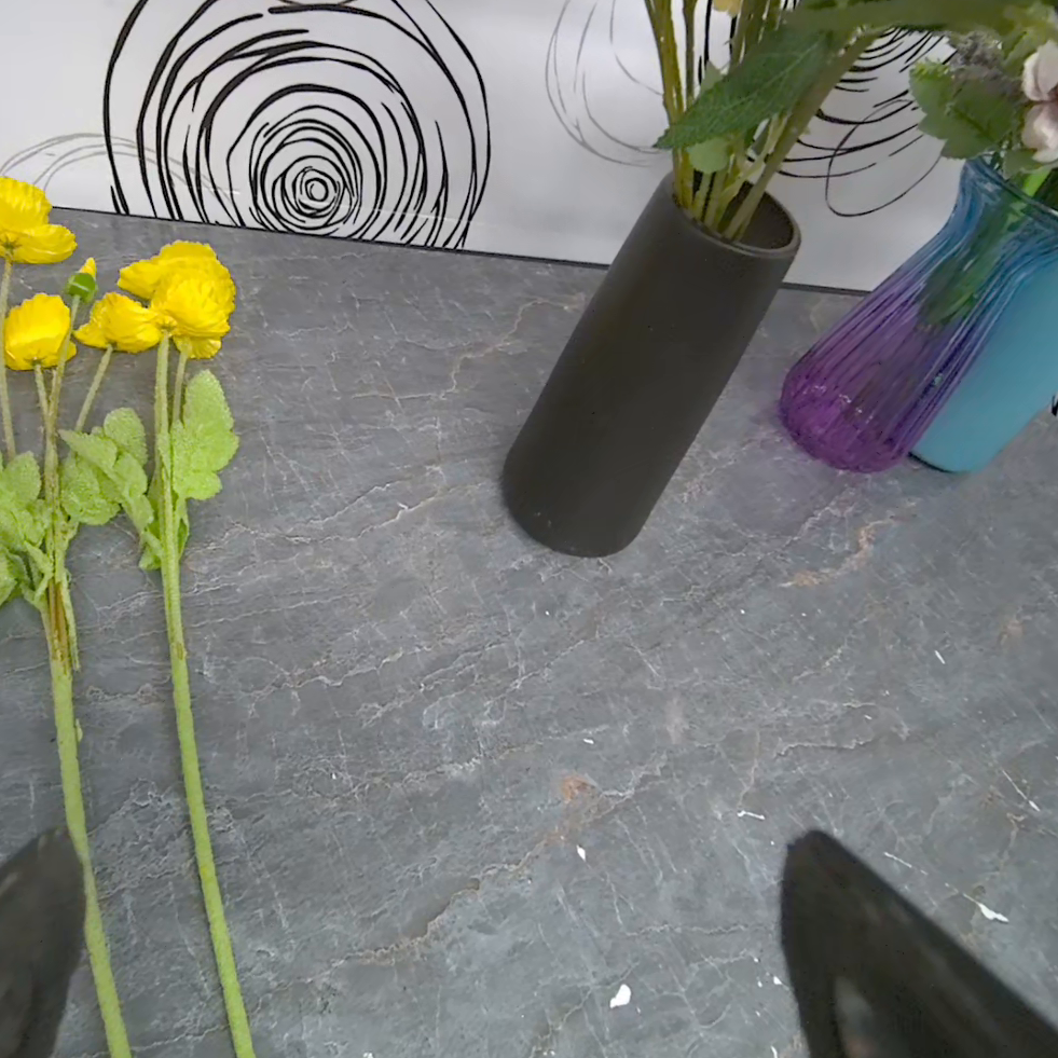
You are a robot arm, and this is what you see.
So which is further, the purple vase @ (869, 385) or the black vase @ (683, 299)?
purple vase
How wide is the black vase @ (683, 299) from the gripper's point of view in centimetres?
8.1
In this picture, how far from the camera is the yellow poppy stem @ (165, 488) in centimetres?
38.5
